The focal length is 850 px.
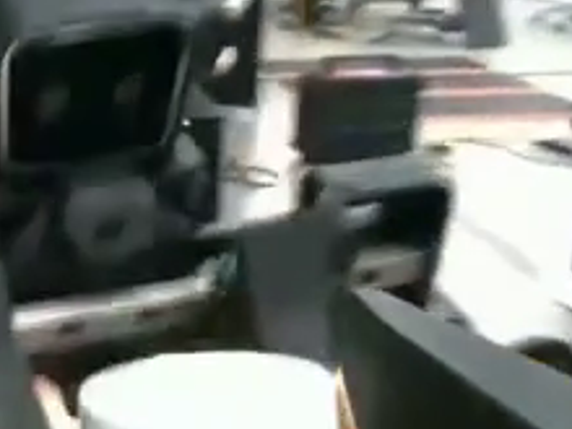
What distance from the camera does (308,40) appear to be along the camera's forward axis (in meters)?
4.877

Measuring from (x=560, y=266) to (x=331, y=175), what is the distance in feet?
10.018

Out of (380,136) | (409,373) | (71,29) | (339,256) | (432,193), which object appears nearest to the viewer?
(409,373)

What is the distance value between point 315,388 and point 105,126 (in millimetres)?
86

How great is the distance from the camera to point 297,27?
4999 millimetres

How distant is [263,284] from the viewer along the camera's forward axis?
195 mm

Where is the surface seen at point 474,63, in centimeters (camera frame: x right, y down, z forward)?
(103.5, -87.5, 524.3)

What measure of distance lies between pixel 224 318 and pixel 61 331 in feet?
0.138

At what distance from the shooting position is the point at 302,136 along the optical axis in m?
3.686

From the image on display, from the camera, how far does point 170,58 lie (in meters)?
0.196

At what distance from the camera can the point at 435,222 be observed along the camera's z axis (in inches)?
9.41

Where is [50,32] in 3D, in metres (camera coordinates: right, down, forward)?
(-0.050, -0.039, 0.174)

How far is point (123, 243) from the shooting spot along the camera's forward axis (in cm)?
20.5

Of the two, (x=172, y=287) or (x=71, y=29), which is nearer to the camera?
(x=71, y=29)

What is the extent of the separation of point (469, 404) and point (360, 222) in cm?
13.3

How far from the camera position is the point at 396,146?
3851mm

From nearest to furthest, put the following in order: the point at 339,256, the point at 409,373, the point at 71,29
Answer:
the point at 409,373 → the point at 71,29 → the point at 339,256

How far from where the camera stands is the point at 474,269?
3060mm

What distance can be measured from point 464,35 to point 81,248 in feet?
17.070

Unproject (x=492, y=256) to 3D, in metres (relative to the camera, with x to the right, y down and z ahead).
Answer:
(0.683, 0.140, 3.194)

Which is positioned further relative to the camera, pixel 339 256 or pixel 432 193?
pixel 432 193

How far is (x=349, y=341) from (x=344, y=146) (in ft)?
12.058

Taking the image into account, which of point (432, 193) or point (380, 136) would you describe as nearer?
point (432, 193)
